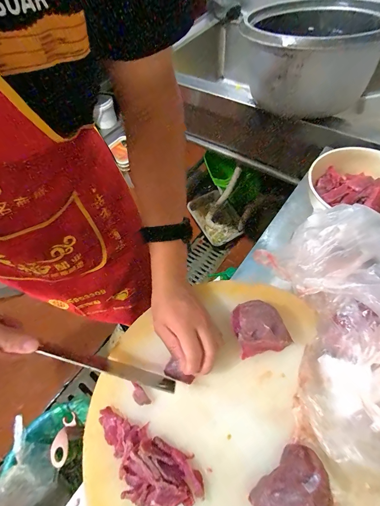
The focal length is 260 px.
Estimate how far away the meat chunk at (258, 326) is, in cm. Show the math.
Edge pixels: (251, 300), (266, 351)
Actual span ≈ 7.0 cm
Span in the image = √((266 − 251)² + (351 − 300)²) = 53 px
Depth = focal length × actual span ÷ span in the image = 260 × 7.0 ÷ 53 = 34.3 cm
